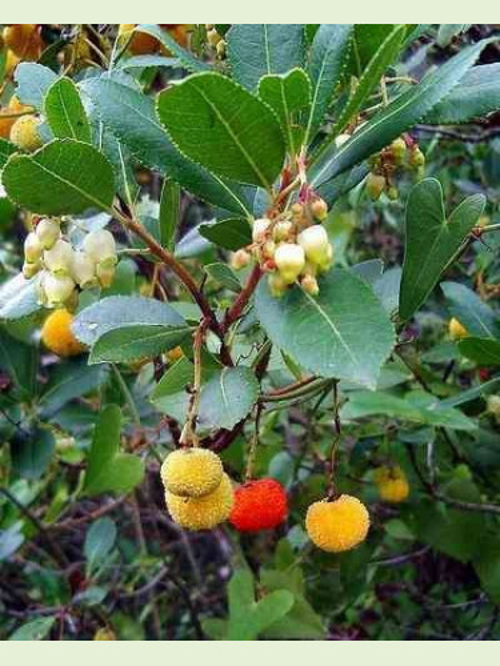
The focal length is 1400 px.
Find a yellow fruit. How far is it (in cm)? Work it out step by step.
Location: (202, 508)
Endpoints: (172, 516), (232, 498)
Apparent span = sqrt((232 - 172)^2 + (516 - 498)^2) = 63 px
True span: about 1.9 cm
Distance from the camera = focal length * true span / apparent span = 1400 * 1.9 / 63 = 42.2 cm
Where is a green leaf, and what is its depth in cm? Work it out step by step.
Location: (400, 113)
Endpoints: (316, 183), (488, 41)
Apparent span = sqrt((488 - 316)^2 + (183 - 41)^2) = 223 px
True span: about 6.0 cm
Distance from the camera = focal length * true span / apparent span = 1400 * 6.0 / 223 = 37.7 cm
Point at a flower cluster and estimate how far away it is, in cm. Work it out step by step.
Location: (291, 247)
Endpoints: (266, 271), (327, 212)
Apparent span = sqrt((327 - 266)^2 + (271 - 212)^2) = 85 px
True span: about 2.2 cm
Distance from the camera = focal length * true span / apparent span = 1400 * 2.2 / 85 = 36.2 cm
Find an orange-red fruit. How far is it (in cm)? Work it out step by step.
Location: (259, 505)
Endpoints: (231, 522), (284, 490)
Apparent span = sqrt((284 - 231)^2 + (522 - 490)^2) = 62 px
True span: about 2.1 cm
Distance from the camera = focal length * true span / apparent span = 1400 * 2.1 / 62 = 47.4 cm
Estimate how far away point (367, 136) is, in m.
0.38
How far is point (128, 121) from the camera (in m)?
0.39
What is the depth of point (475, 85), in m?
0.41
